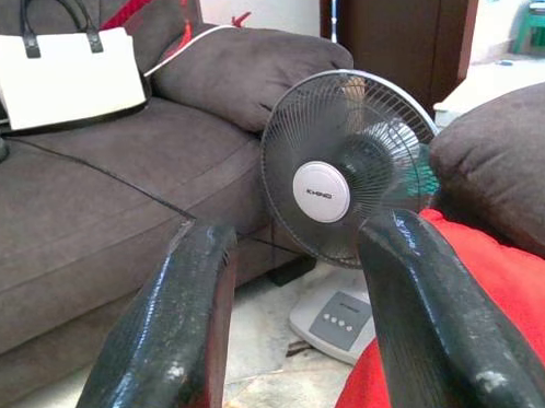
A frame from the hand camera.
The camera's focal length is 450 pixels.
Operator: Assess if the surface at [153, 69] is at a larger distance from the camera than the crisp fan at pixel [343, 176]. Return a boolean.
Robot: True
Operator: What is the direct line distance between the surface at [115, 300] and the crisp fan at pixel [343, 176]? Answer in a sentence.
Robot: The actual distance between the surface at [115, 300] and the crisp fan at pixel [343, 176] is close to 44.9 cm.
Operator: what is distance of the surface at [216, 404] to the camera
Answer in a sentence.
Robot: Seen from the camera, the surface at [216, 404] lies at a depth of 6.9 cm.
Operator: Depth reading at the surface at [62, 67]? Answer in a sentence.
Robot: From where the picture was taken, the surface at [62, 67] is about 89.2 cm away.
